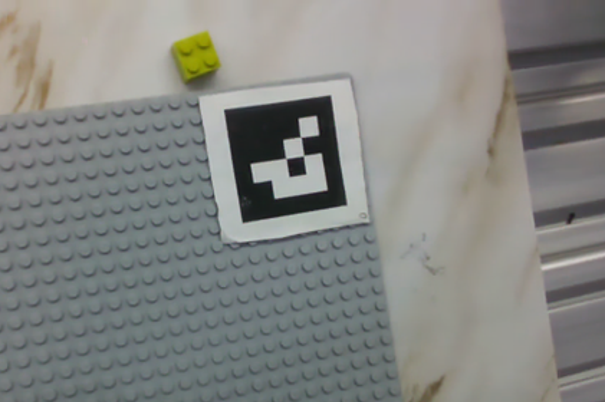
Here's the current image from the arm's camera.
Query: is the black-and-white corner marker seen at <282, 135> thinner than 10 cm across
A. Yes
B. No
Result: A
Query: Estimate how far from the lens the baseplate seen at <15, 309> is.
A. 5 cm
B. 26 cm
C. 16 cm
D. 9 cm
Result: B
